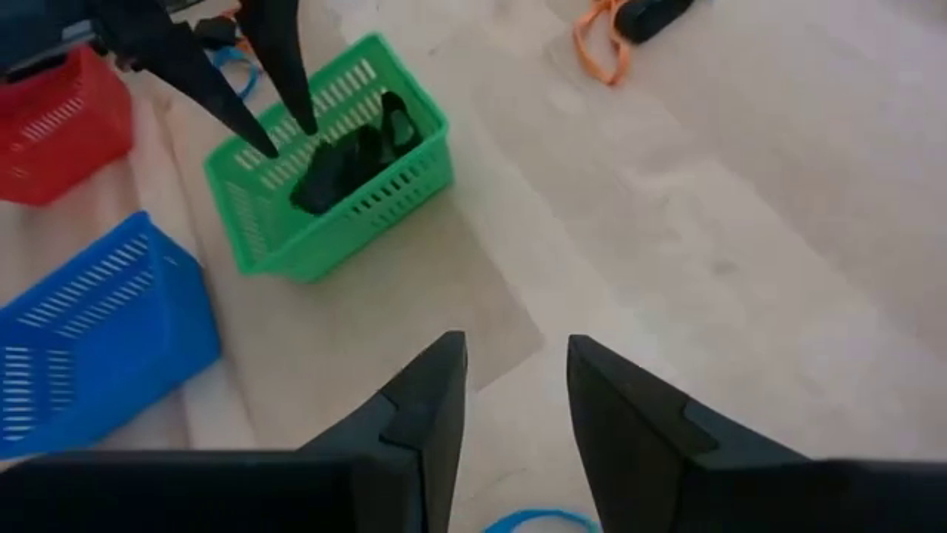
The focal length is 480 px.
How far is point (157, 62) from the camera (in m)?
0.209
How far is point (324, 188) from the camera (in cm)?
31.2
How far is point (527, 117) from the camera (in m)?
0.328
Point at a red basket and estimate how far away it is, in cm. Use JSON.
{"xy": [48, 135], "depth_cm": 41.3}
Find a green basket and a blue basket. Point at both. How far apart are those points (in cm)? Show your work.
Green basket: at (290, 243), depth ≈ 27.7 cm
Blue basket: at (110, 330), depth ≈ 37.3 cm
Gap across the image ≈ 19.1 cm
Depth gap = 37.3 − 27.7 = 9.6 cm
Straight-line distance = √(gap across the image² + depth gap²) = √(19.1² + 9.6²) = 21.4 cm
